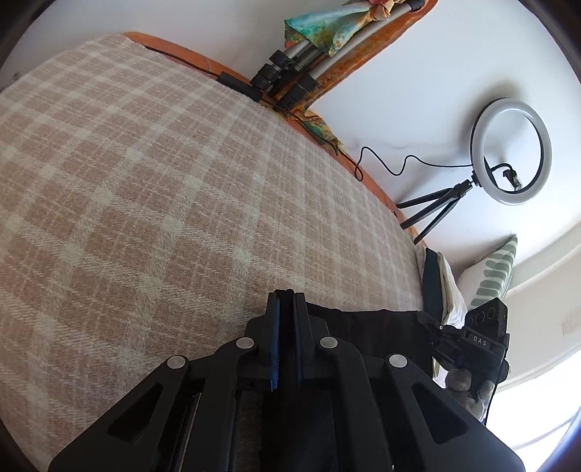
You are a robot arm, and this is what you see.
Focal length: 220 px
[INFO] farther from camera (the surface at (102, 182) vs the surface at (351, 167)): the surface at (351, 167)
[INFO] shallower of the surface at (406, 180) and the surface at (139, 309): the surface at (139, 309)
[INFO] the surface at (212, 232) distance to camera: 13.4 centimetres
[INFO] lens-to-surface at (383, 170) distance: 43.8 centimetres
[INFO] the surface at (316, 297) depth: 17.0 centimetres
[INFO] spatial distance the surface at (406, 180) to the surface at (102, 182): 53.7 centimetres
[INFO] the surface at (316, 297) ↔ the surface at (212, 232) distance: 9.3 centimetres
